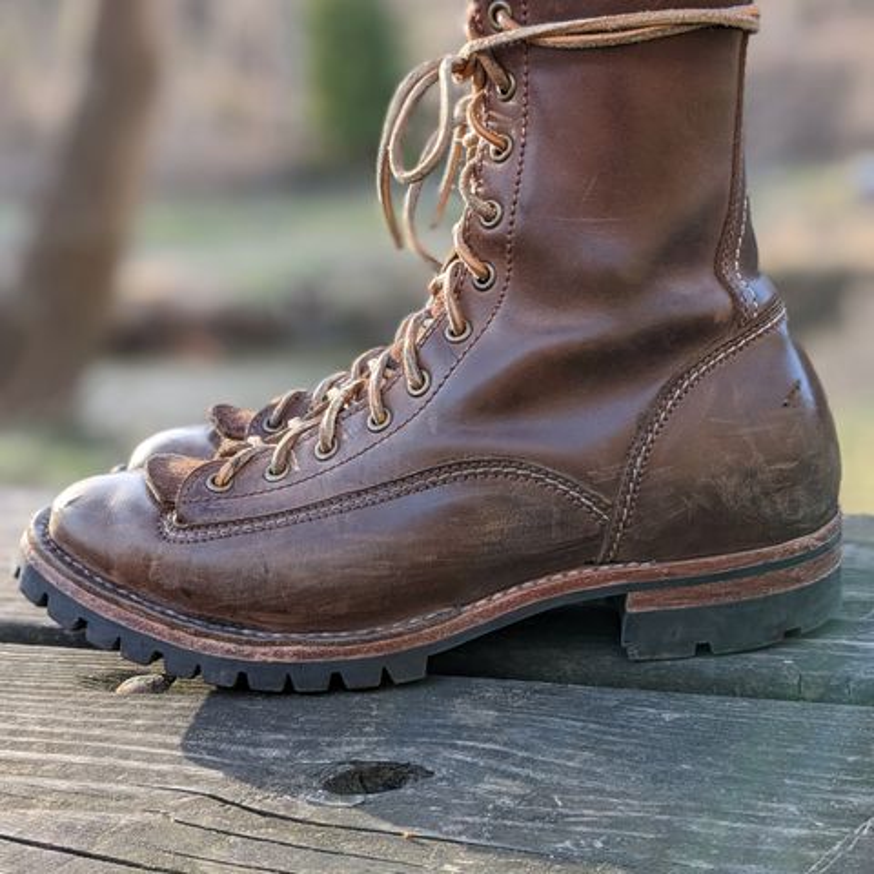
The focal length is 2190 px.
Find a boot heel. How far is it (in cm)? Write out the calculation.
Pixel: (732, 612)
Edge pixels: (623, 636), (840, 587)
Apparent size = √((840 − 623)² + (636 − 587)²) = 222 px
Real size ≈ 8.3 cm
Depth = focal length × real size ÷ apparent size = 2190 × 8.3 ÷ 222 = 81.9 cm
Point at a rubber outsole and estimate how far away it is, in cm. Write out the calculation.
Pixel: (643, 627)
Edge pixels: (39, 605), (840, 598)
Apparent size = √((840 − 39)² + (605 − 598)²) = 801 px
Real size ≈ 30.0 cm
Depth = focal length × real size ÷ apparent size = 2190 × 30.0 ÷ 801 = 82.0 cm
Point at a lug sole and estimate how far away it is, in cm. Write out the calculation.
Pixel: (403, 650)
Edge pixels: (31, 599), (840, 599)
Apparent size = 840 − 31 = 809 px
Real size ≈ 30.2 cm
Depth = focal length × real size ÷ apparent size = 2190 × 30.2 ÷ 809 = 81.8 cm
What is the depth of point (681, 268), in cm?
81.0
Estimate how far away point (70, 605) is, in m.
0.828
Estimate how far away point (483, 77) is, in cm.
81.3
